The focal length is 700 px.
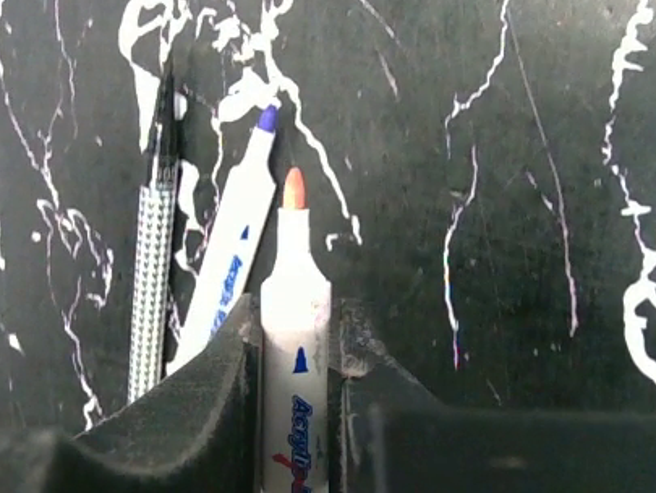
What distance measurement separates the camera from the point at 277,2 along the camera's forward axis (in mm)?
172

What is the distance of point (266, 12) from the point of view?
0.569 feet

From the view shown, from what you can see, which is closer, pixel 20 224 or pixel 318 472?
pixel 318 472

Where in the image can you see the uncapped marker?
(293, 260)

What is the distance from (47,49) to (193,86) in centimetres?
5.3

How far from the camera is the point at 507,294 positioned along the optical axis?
0.537 feet

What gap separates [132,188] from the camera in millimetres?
207

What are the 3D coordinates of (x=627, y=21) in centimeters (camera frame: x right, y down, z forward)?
(6.0, -4.5, 13.9)

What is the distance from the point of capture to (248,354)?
0.109 m

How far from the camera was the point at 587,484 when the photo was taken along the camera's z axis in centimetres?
3.2

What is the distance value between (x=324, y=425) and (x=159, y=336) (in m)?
0.102

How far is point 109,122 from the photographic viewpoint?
204mm

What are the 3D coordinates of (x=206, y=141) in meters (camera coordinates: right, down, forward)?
(-0.033, -0.028, 0.191)

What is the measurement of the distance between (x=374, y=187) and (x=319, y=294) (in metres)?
0.058

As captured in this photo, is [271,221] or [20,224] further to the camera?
[20,224]

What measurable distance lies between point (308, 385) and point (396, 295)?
63 millimetres

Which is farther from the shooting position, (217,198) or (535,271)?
(217,198)

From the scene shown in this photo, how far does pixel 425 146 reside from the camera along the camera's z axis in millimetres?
164
